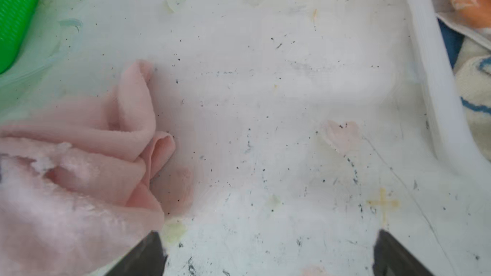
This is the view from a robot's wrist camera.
From the middle of the image, which direction, left or right, should a sideways sweep go so that it meets the pink towel seen at column 70, row 208 on its way to the border?
Answer: Left.
Would cropping away the left half of the photo leave the pink towel seen at column 70, row 208 in it?
Answer: No.
